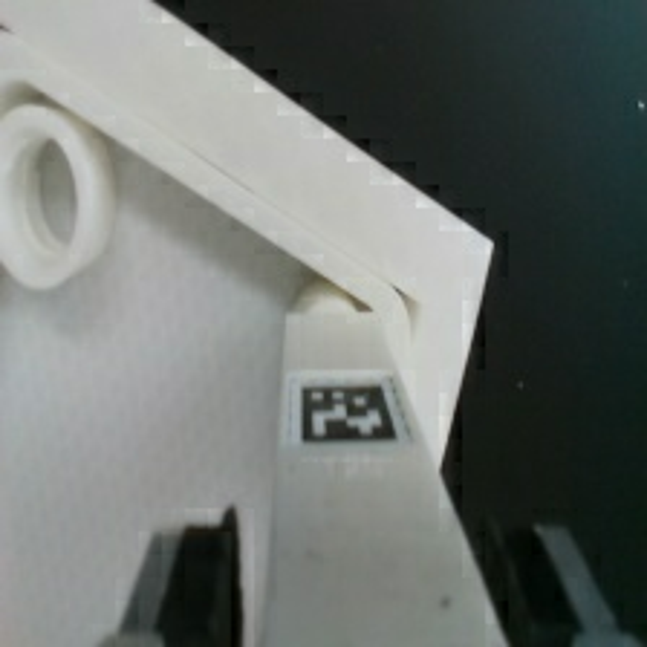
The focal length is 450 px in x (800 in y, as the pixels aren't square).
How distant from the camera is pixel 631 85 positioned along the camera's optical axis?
0.189 meters

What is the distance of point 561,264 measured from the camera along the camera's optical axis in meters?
0.195

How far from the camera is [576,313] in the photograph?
19.8 centimetres

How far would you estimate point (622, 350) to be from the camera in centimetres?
20.2

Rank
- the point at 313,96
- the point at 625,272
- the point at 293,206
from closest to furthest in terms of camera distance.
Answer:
the point at 293,206
the point at 313,96
the point at 625,272

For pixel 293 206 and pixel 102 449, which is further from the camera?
pixel 102 449

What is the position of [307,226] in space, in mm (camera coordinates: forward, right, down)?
(155, -7, -18)

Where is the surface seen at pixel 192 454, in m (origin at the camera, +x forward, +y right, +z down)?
(0.187, -0.056, 0.031)

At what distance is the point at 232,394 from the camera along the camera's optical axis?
0.609 feet

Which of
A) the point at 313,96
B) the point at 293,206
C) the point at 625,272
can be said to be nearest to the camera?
the point at 293,206

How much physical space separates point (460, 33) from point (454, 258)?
5.6 centimetres

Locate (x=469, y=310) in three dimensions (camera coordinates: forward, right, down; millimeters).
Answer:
(163, 50, -2)

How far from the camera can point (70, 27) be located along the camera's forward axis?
144 mm

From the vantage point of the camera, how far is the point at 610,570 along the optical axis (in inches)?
8.45

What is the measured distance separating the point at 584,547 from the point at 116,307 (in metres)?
0.213

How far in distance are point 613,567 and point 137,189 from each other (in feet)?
0.755

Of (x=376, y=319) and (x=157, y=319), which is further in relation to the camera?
(x=157, y=319)

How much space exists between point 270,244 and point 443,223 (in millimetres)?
67

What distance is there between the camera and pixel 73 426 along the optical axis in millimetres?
181

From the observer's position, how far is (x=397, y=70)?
0.180 m

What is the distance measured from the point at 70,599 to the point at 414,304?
0.155 meters

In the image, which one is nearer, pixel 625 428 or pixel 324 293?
pixel 324 293

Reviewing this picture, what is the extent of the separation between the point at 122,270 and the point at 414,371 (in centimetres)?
11.3
